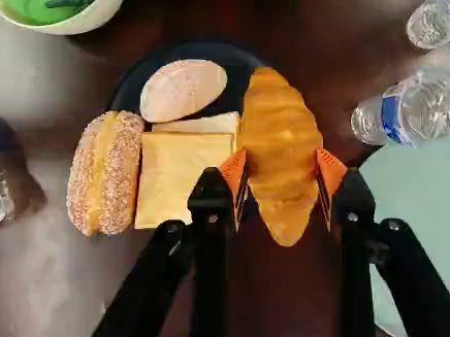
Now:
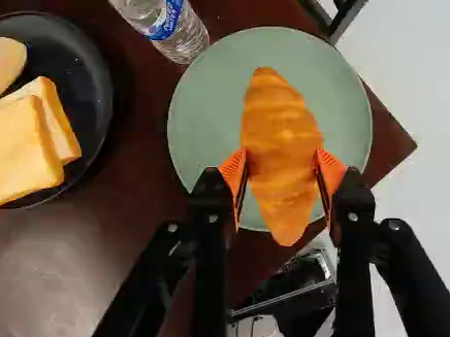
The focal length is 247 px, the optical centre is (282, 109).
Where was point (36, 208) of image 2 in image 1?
hidden
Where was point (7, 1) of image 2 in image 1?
[212, 20]
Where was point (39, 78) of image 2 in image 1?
[235, 114]
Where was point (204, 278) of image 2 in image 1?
on the gripper
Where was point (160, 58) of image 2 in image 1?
[342, 128]
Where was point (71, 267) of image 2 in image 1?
hidden
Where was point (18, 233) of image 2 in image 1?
hidden
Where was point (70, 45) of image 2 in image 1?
hidden
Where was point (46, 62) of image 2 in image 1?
[238, 95]
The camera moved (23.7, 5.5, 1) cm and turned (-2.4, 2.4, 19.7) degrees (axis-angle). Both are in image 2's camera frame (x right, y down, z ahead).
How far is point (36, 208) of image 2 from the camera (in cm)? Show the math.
Same point in image 1: hidden, so can't triangulate
Depth by eye ≈ 30.7 cm
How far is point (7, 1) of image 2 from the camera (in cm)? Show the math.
Same point in image 1: (212, 20)
Lens distortion: too large to triangulate
Depth by eye ≈ 33.7 cm
